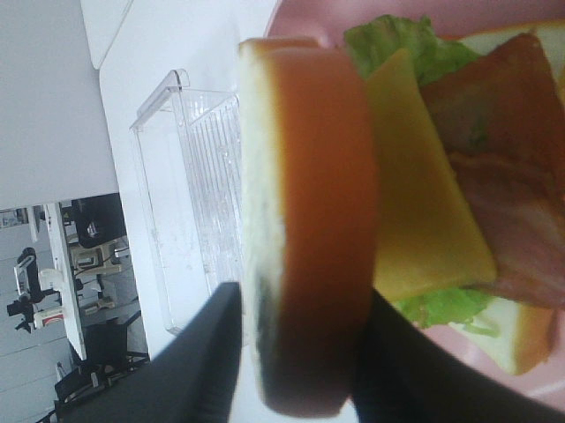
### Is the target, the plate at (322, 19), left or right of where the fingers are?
Looks like right.

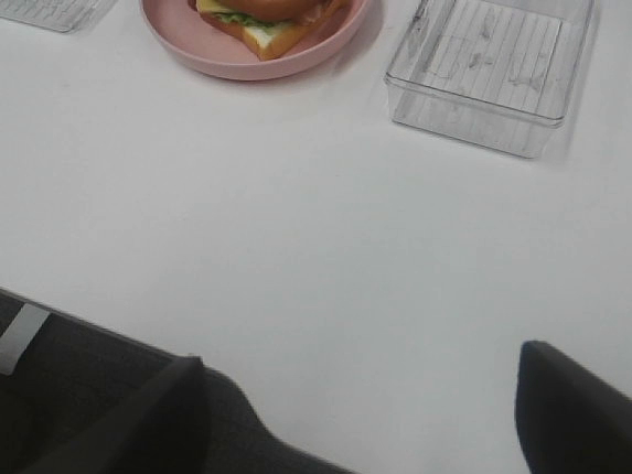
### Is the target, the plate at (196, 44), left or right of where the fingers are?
Looks like left.

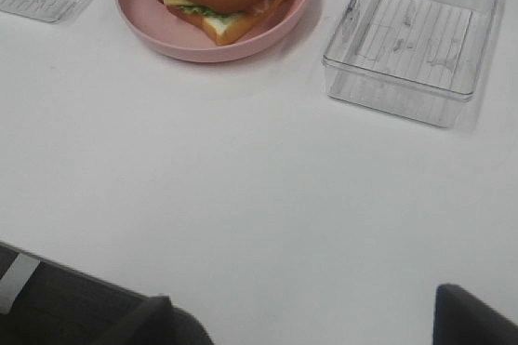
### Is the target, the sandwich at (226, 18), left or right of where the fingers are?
Looks like left.

